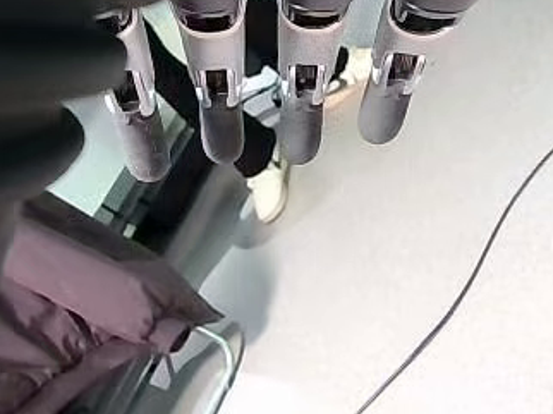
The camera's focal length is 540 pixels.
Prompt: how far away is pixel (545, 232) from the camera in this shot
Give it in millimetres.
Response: 760 mm

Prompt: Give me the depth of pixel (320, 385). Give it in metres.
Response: 0.94 m

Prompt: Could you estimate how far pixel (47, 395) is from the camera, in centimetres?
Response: 89 cm

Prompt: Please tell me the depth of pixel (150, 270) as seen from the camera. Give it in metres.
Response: 0.96 m

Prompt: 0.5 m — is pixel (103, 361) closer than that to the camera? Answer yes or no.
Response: no

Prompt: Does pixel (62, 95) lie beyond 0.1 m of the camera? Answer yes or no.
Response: no

